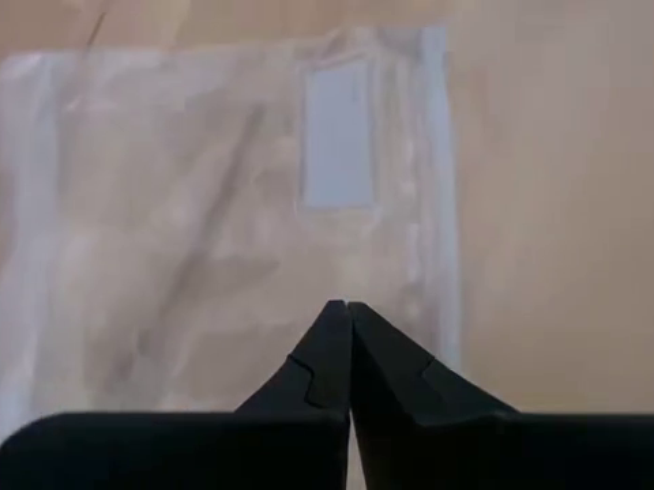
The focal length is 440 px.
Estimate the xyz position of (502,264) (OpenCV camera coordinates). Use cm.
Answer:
(4.9, 0.6, 12.6)

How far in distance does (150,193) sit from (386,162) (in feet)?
0.254

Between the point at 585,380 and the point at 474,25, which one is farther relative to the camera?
the point at 474,25

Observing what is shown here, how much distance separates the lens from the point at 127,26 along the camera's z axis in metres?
0.158

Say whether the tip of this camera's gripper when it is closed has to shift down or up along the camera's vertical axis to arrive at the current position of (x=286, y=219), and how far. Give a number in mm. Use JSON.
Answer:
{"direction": "up", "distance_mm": 28}

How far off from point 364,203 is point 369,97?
34 mm

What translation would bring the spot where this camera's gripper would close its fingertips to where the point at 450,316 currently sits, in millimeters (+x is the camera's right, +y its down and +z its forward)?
(29, 0, 16)

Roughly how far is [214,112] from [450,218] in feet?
0.274

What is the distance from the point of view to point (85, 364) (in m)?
0.137

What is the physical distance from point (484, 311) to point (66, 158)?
146 mm

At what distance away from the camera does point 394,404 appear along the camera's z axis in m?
0.062

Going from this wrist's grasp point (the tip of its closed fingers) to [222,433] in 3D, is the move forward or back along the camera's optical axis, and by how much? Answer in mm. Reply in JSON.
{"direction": "back", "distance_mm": 77}

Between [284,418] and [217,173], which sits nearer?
[284,418]

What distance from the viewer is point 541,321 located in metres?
0.123

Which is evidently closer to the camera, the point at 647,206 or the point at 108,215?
the point at 647,206

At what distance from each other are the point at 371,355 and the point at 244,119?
3.87 inches

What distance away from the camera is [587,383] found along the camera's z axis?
0.389 ft

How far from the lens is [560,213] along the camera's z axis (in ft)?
0.415

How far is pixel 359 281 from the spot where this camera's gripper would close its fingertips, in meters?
0.023

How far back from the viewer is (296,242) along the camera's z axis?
0.135 metres

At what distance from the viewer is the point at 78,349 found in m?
0.139

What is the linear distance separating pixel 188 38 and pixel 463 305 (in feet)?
0.421

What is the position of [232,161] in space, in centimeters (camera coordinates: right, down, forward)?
(-3.1, -2.7, 14.2)

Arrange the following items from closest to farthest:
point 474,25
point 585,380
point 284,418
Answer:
point 284,418
point 585,380
point 474,25

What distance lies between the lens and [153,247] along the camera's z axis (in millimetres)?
141

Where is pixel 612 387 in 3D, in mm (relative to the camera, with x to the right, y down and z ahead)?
(75, 37, 118)

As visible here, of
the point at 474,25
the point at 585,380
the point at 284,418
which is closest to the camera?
the point at 284,418
